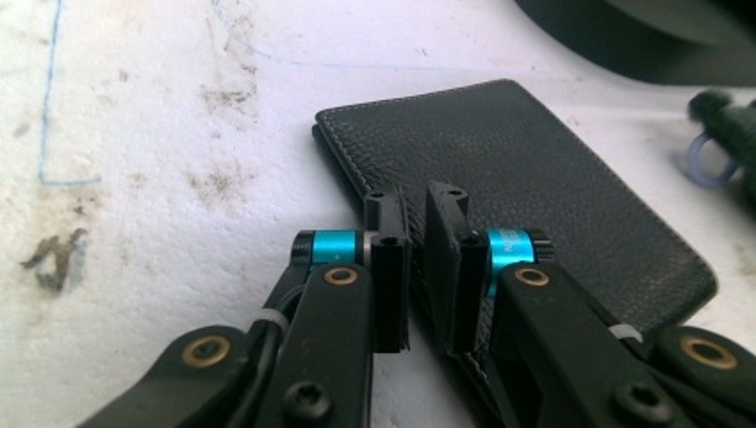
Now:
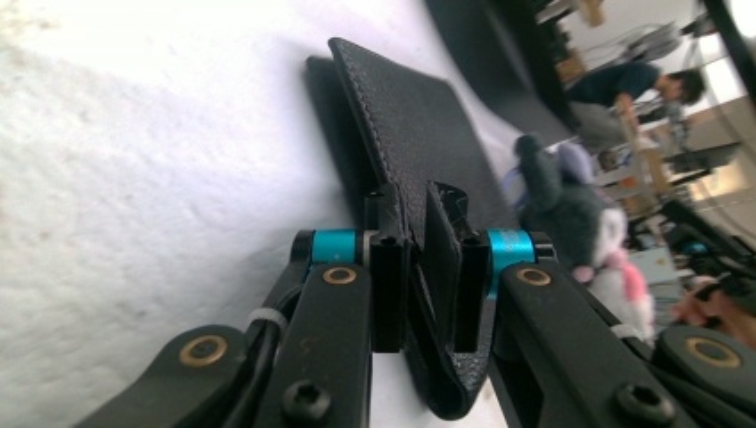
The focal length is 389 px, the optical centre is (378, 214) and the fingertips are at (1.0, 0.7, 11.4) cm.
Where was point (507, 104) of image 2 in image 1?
[680, 67]
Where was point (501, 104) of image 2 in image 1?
[672, 70]
